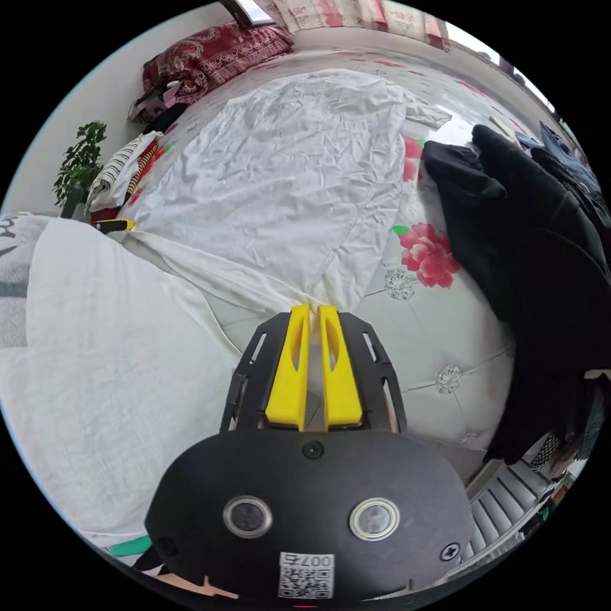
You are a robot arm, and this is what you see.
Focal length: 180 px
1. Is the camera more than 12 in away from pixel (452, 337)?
no
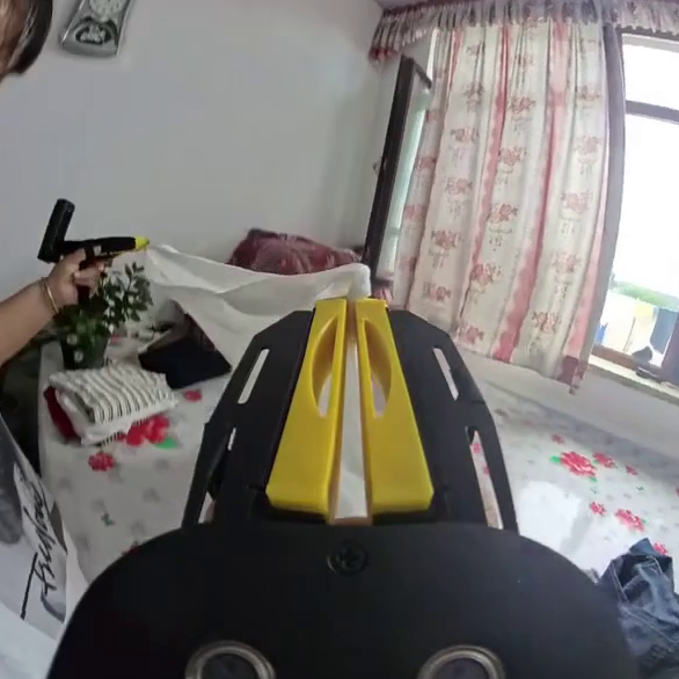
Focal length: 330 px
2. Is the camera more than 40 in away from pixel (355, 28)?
yes
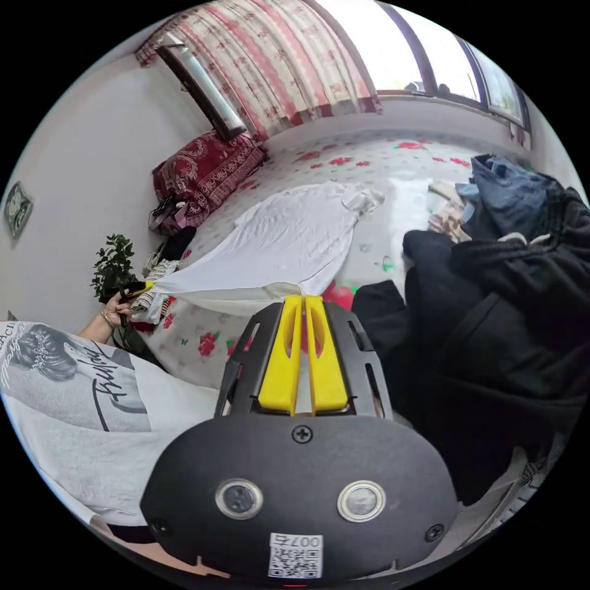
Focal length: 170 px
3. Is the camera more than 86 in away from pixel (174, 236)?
no
